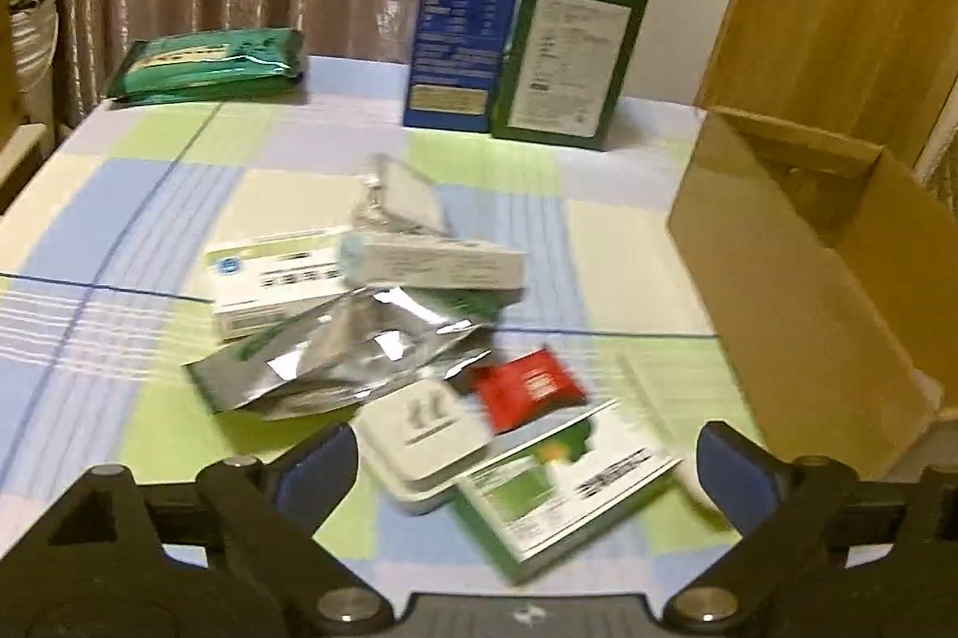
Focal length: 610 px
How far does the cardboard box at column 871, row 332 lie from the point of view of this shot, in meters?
Roughly 0.286 meters.
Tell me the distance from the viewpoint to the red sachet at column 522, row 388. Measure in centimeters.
About 35.7 centimeters from the camera.
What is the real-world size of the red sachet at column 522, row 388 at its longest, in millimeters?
Approximately 54 millimeters.
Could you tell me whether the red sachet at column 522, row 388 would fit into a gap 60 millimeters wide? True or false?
True
